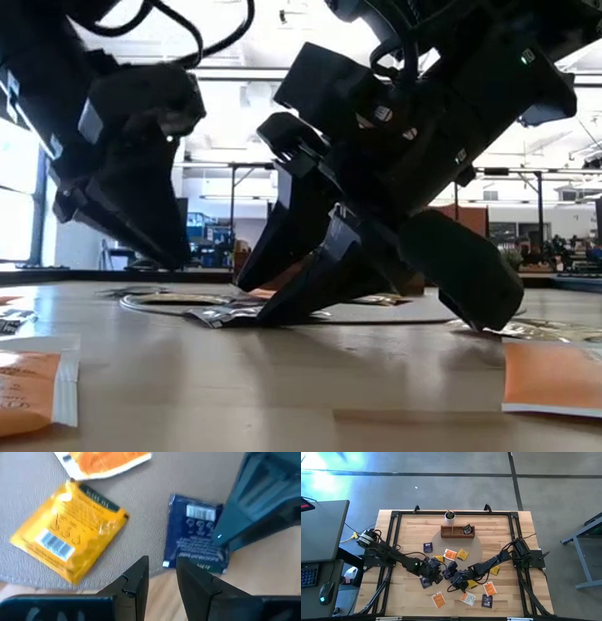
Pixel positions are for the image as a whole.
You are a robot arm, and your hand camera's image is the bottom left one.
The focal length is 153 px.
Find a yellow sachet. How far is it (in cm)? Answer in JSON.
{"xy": [66, 532], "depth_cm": 13.3}
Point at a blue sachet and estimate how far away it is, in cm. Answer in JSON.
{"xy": [197, 533], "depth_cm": 15.2}
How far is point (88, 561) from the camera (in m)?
0.132
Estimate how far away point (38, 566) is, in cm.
12.7
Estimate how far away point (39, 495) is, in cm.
14.0
